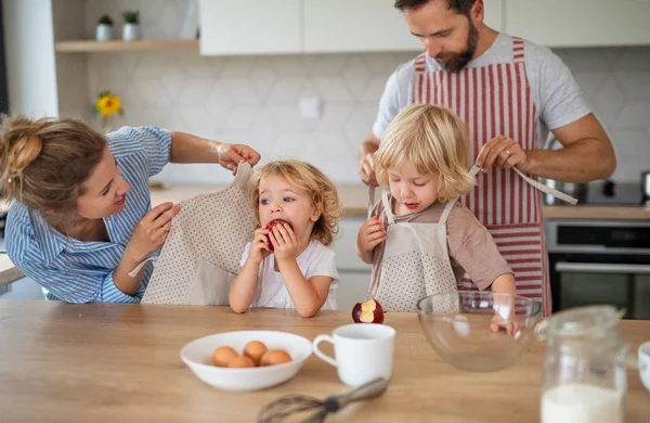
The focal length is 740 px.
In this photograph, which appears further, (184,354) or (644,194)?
(644,194)

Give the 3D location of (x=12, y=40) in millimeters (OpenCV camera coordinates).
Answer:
(-1363, -744, 3242)

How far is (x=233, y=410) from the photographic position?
3.40 ft

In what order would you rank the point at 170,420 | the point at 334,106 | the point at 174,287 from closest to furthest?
the point at 170,420 → the point at 174,287 → the point at 334,106

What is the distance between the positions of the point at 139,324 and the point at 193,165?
2.20 m

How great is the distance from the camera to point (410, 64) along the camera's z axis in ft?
6.89

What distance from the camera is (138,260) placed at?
5.38 feet

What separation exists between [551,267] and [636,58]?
1.04m

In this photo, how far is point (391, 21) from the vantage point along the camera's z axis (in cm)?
292

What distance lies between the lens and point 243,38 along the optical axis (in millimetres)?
3047

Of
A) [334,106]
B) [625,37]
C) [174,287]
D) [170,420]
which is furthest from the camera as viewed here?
[334,106]

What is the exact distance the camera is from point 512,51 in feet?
6.47

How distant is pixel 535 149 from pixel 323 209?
2.11ft

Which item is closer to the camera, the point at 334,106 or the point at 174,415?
the point at 174,415

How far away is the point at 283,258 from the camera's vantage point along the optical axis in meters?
1.54

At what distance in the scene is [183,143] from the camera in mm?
2016

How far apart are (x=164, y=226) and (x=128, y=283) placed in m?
0.15

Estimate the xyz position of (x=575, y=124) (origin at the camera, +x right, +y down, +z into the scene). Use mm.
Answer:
(653, -227, 1936)

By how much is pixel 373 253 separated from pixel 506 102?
1.83 feet

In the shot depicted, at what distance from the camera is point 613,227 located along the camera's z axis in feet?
8.92

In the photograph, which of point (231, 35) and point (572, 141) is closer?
point (572, 141)

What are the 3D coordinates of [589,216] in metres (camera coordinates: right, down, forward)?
(0.97, 0.02, 2.72)

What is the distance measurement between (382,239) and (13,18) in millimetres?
2292
